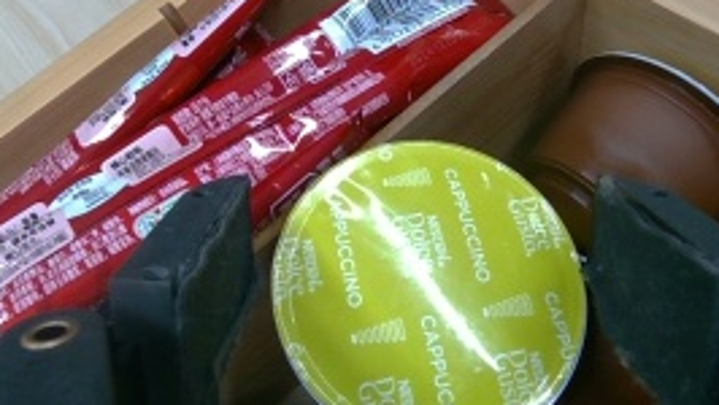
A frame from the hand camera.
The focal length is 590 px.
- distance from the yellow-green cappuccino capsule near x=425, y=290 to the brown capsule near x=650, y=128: 6.1 cm
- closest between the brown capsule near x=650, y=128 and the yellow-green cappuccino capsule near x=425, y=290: the yellow-green cappuccino capsule
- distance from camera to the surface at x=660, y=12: 11.1 cm
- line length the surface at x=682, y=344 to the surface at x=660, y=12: 7.2 cm
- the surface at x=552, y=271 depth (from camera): 8.8 cm
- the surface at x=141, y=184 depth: 11.7 cm
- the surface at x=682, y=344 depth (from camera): 6.9 cm
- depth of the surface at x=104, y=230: 11.2 cm
